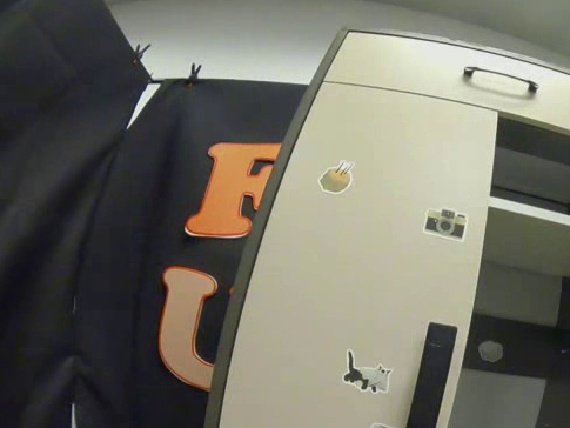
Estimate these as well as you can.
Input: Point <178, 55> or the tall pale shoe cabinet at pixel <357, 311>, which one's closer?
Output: the tall pale shoe cabinet at pixel <357, 311>
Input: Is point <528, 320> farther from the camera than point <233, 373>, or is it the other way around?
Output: point <528, 320>
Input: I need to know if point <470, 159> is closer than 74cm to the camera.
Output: yes
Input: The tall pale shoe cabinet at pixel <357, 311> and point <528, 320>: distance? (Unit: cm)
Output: roughly 45.1cm
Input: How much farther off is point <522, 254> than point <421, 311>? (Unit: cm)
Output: roughly 16.3cm
